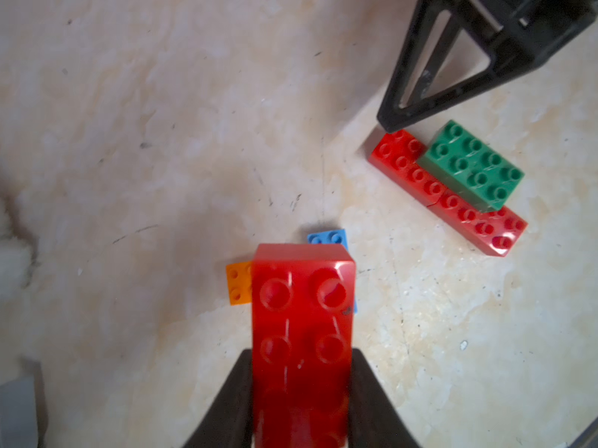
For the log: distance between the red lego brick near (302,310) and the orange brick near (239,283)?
14.2 centimetres
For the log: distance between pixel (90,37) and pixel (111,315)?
25.3 centimetres
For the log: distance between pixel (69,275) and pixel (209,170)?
16.1 centimetres
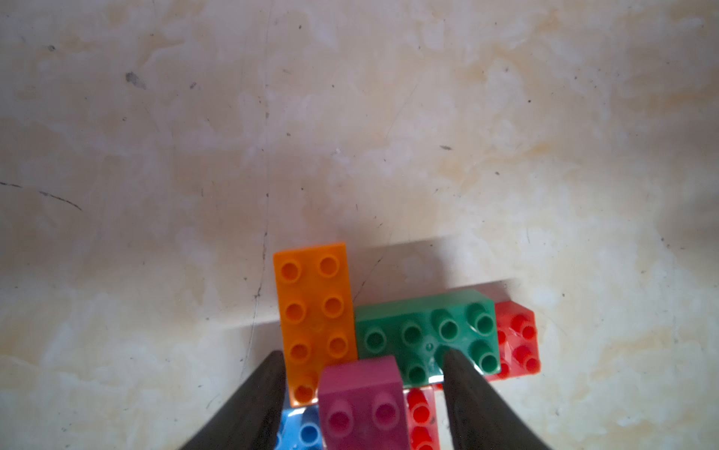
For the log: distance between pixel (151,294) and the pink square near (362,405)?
13.2 centimetres
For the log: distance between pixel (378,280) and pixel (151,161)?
14.3 centimetres
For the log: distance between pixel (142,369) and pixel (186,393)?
2.8 centimetres
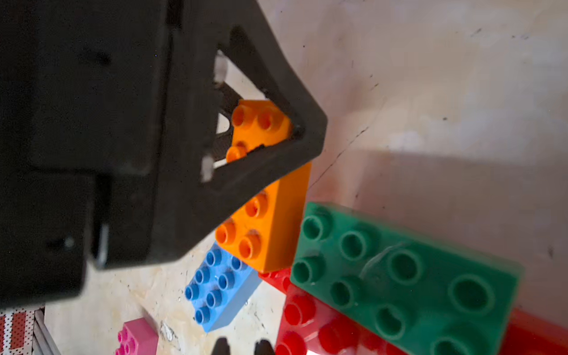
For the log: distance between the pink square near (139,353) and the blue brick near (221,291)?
12.8 centimetres
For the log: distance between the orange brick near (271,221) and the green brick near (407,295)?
5.2 centimetres
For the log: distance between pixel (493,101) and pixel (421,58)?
3.1 centimetres
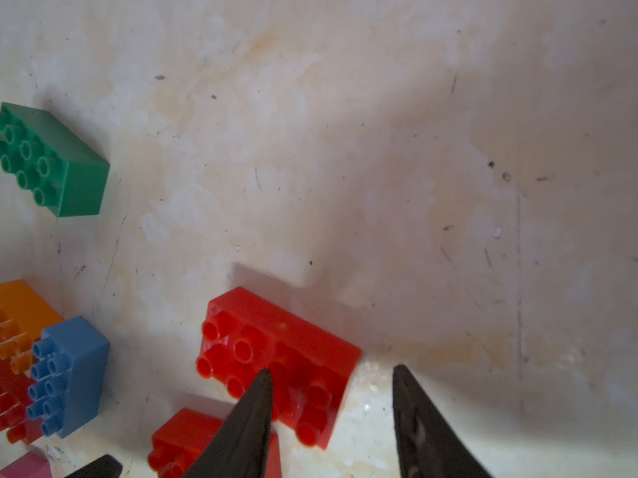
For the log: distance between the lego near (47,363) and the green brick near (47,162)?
11.6 centimetres
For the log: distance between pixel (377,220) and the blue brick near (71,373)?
19.7 centimetres
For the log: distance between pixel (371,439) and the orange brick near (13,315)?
24.1 centimetres
